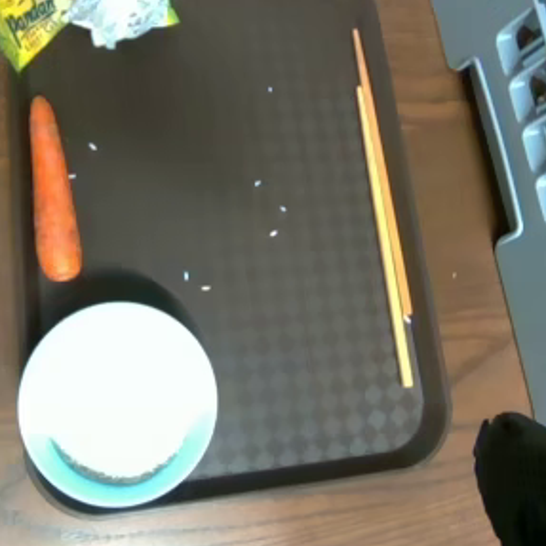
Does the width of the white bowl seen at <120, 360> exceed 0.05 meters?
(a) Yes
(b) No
a

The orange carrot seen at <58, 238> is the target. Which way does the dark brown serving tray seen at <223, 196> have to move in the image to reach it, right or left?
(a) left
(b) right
a

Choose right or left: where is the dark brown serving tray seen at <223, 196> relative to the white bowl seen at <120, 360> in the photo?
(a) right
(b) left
a

